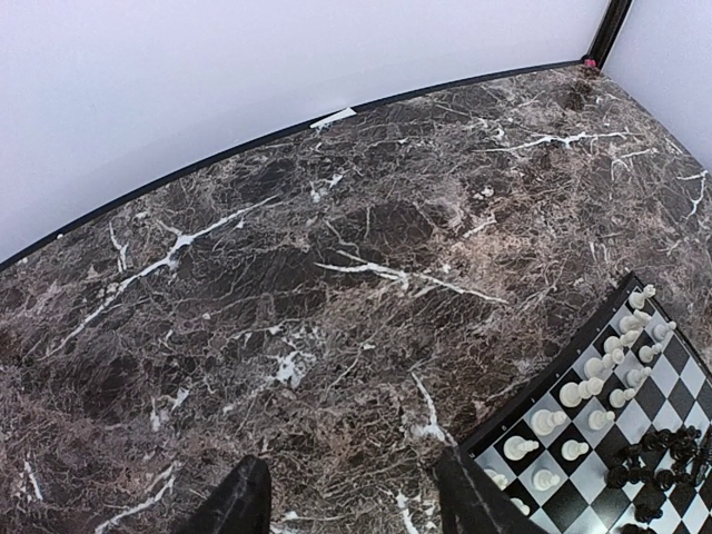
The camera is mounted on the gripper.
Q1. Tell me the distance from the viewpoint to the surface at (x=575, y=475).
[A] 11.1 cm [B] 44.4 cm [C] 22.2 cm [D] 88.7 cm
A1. C

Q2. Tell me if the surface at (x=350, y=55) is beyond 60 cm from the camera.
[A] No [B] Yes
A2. A

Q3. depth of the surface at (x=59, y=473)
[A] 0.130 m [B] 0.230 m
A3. B

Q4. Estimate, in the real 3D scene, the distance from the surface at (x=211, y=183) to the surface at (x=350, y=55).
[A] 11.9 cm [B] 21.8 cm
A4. B

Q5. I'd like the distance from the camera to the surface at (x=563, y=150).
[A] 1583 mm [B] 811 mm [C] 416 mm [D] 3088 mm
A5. C

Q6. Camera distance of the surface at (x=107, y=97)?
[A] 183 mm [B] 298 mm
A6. B

